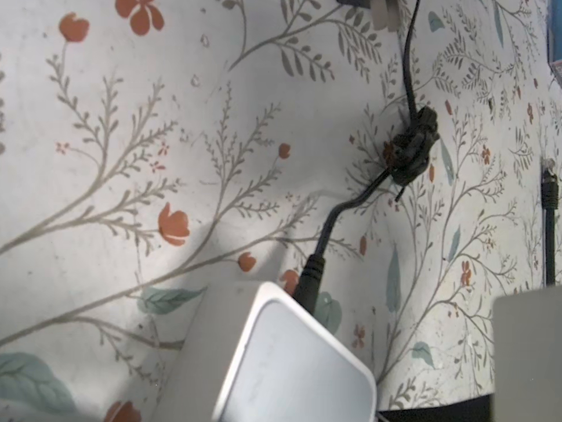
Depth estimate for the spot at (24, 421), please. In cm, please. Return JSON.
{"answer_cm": 7}
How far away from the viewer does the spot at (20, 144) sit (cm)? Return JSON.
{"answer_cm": 8}
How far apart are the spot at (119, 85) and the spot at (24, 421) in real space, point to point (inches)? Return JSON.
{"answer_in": 3}
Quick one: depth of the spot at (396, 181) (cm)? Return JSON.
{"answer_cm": 22}
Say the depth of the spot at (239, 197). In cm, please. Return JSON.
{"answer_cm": 13}
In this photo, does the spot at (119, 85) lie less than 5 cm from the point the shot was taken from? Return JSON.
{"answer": false}
